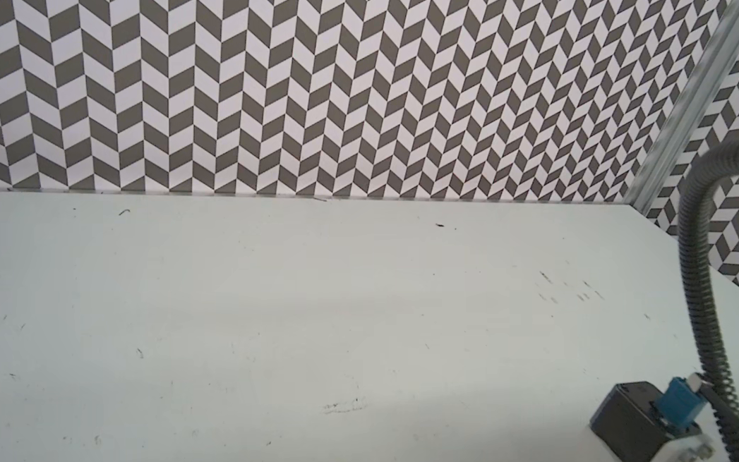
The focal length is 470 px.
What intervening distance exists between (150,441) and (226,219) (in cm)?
25.8

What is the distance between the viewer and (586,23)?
622 millimetres

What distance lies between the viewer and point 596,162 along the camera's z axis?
763 mm

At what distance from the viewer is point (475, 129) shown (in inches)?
25.45

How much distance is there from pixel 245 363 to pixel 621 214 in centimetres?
64.4

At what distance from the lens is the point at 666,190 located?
802mm

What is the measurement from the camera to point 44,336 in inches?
13.51

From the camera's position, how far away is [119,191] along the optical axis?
1.669 ft

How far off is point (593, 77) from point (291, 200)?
0.448 metres

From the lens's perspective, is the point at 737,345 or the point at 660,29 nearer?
the point at 737,345

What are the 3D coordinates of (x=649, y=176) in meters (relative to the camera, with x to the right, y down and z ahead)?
(0.461, -0.086, 0.809)

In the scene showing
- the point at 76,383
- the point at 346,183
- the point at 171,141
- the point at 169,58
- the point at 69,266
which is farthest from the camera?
the point at 346,183

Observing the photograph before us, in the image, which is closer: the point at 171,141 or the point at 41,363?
the point at 41,363

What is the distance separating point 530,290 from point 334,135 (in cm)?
28.0

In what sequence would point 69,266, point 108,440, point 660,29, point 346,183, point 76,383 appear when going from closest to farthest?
point 108,440
point 76,383
point 69,266
point 346,183
point 660,29

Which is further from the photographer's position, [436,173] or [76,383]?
[436,173]

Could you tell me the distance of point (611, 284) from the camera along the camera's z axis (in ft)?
1.953

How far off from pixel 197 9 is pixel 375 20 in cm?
18.8

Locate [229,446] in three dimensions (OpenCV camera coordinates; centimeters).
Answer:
(-9.2, 13.3, 30.8)

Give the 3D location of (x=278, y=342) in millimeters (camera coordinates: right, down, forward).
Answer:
(-75, 88, 392)

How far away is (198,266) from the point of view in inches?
17.46

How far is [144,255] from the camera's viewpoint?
0.437 m

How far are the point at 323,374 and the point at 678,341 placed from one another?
15.58 inches
